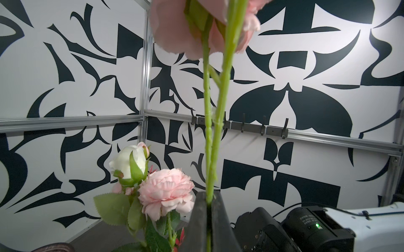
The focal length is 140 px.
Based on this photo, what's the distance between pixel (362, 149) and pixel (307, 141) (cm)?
Around 15.6 centimeters.
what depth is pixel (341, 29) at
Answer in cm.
Its depth is about 46.8 centimeters.
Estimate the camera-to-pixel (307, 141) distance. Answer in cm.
About 53.1 centimeters.
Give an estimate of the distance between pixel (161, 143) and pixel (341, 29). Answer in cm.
Around 86.4 centimeters.
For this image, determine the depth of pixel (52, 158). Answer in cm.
Its depth is about 47.7 centimeters.
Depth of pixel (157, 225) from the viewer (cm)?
17.4 centimeters.
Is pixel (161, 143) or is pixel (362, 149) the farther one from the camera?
Pixel (161, 143) is further.
